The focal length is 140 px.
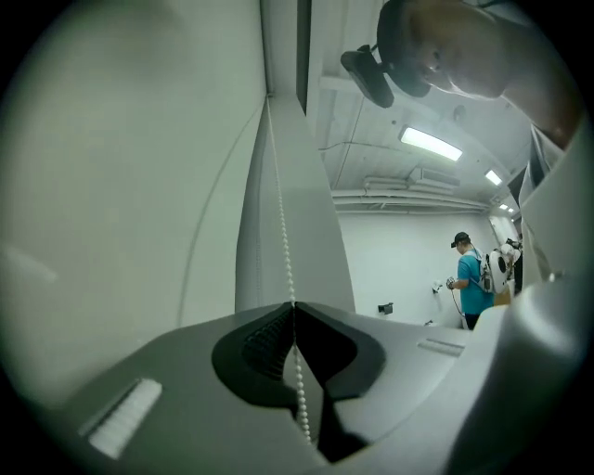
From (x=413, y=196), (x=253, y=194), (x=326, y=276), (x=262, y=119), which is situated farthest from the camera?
(x=413, y=196)

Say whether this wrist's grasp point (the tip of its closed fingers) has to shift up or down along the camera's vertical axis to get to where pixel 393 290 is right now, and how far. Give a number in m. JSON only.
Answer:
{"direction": "down", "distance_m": 0.757}

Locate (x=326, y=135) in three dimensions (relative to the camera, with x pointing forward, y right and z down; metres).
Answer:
(1.413, 0.361, -1.171)

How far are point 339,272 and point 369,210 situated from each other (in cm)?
234.6

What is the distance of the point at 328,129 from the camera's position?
133.7 centimetres

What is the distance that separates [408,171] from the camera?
1.848m

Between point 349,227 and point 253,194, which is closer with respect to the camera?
point 253,194

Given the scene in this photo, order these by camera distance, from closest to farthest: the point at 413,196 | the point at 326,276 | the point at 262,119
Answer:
1. the point at 326,276
2. the point at 262,119
3. the point at 413,196

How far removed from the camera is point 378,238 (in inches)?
82.09

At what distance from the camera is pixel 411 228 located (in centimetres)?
218.0

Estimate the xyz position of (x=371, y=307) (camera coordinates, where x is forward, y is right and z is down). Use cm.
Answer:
(164.7, 104.0, 98.0)

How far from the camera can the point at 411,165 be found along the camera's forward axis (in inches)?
68.31

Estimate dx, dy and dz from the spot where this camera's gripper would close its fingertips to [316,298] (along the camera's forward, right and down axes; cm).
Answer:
(12.8, 2.9, 5.9)

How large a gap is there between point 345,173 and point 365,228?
942mm

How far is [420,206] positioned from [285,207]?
11.144 feet

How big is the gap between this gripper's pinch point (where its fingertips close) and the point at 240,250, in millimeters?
206

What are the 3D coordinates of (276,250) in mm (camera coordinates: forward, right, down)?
(275, -38, 28)

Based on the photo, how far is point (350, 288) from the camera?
0.243 meters

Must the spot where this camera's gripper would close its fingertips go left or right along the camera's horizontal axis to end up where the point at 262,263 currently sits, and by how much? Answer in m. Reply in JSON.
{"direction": "left", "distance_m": 0.072}

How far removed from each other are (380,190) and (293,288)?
2.200 meters

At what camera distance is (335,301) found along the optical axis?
235mm

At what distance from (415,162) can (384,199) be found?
827mm

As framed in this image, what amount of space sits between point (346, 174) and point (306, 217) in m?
2.038

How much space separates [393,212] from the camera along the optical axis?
90.63 inches

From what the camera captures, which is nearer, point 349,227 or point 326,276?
point 326,276

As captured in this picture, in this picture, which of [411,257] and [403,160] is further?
[411,257]

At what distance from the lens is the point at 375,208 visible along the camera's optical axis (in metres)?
2.237
